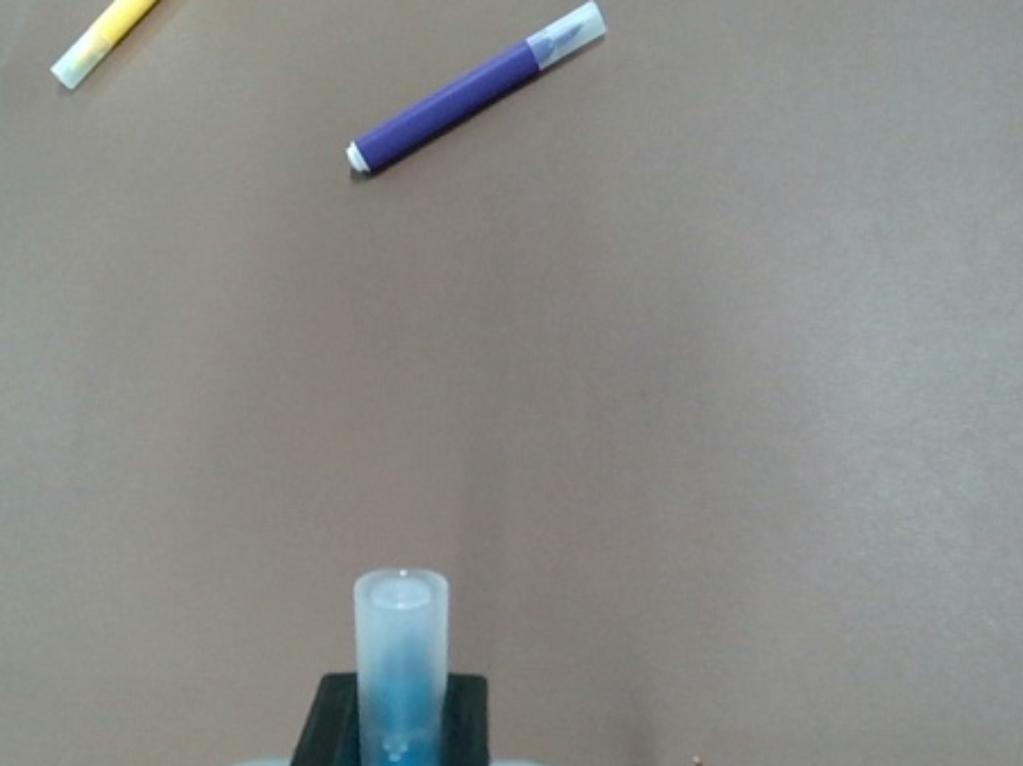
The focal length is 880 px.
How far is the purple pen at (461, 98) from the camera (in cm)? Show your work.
True size: about 13.3 cm
Endpoints: (351, 164), (601, 15)
Apparent size = sqrt((601 - 351)^2 + (164 - 15)^2) = 291 px
Distance = focal length * true size / apparent size = 880 * 13.3 / 291 = 40.2 cm
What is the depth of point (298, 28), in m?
0.474
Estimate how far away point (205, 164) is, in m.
0.454
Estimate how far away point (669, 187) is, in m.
0.357
